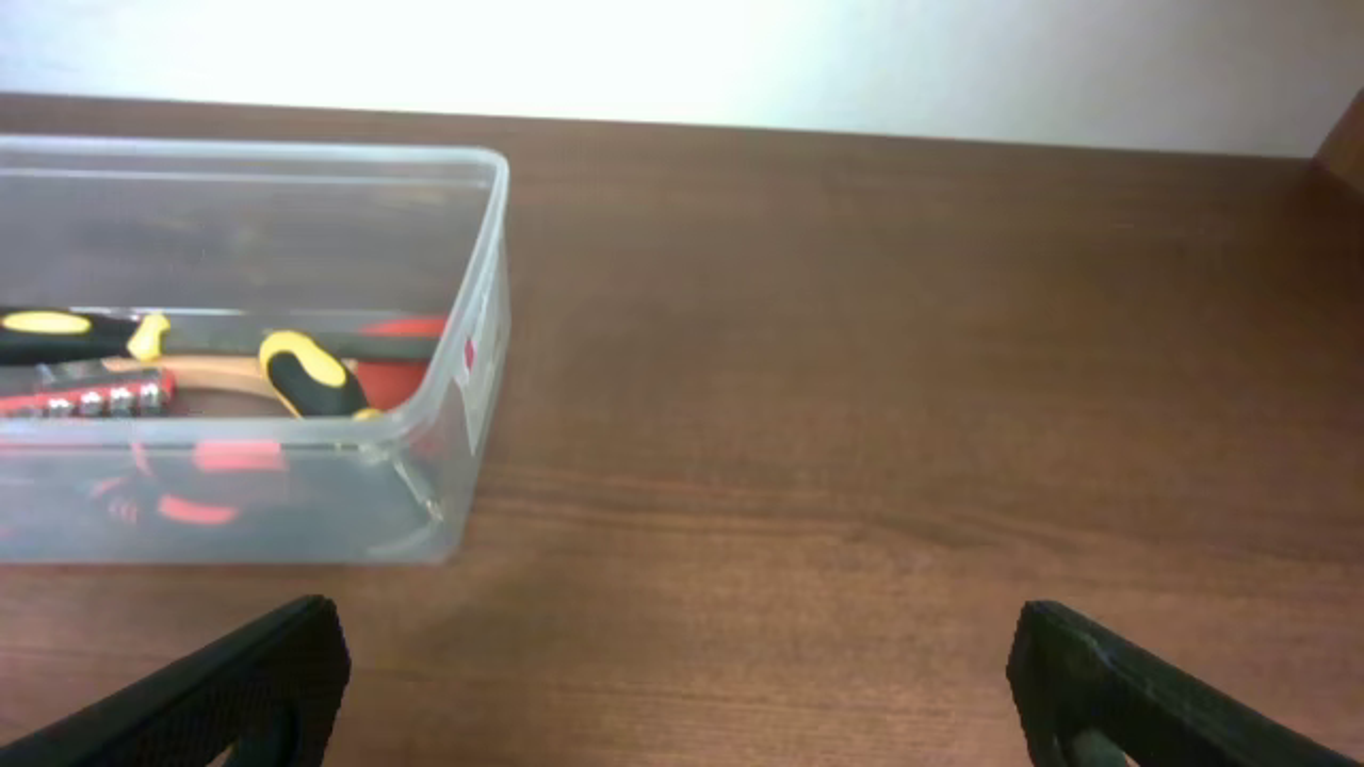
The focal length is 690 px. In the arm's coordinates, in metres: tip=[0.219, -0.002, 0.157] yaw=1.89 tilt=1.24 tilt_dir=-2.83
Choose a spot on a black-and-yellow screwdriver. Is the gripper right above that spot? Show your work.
Black-and-yellow screwdriver: pixel (50, 337)
Going straight down, the gripper lands: below the image
Gap right in the image ~ -0.298 m
Gap up in the image ~ 0.205 m
Image right, in the arm's axes = (cos(yaw), sin(yaw)) = (cos(1.89), sin(1.89)) = (-0.314, 0.949)
Image up, in the arm's axes = (-sin(yaw), cos(yaw)) = (-0.949, -0.314)
Move = gap right * image right + gap up * image up = -0.298 * (-0.314, 0.949) + 0.205 * (-0.949, -0.314) = (-0.101, -0.347) m
Target = tip + move = (0.219, -0.002) + (-0.101, -0.347) = (0.118, -0.349) m
Distance to move = sqrt((-0.101)**2 + (-0.347)**2) = 0.361 m
Lined up (within 0.02 m)? 0.361 >= 0.02, so no
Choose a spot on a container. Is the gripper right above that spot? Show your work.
Container: pixel (305, 237)
Going straight down, the gripper lands: below the image
Gap right in the image ~ -0.191 m
Gap up in the image ~ 0.263 m
Image right, in the arm's axes = (cos(yaw), sin(yaw)) = (cos(1.89), sin(1.89)) = (-0.314, 0.949)
Image up, in the arm's axes = (-sin(yaw), cos(yaw)) = (-0.949, -0.314)
Move = gap right * image right + gap up * image up = -0.191 * (-0.314, 0.949) + 0.263 * (-0.949, -0.314) = (-0.190, -0.264) m
Target = tip + move = (0.219, -0.002) + (-0.190, -0.264) = (0.029, -0.266) m
Distance to move = sqrt((-0.190)**2 + (-0.264)**2) = 0.325 m
Lined up (within 0.02 m)? 0.325 >= 0.02, so no
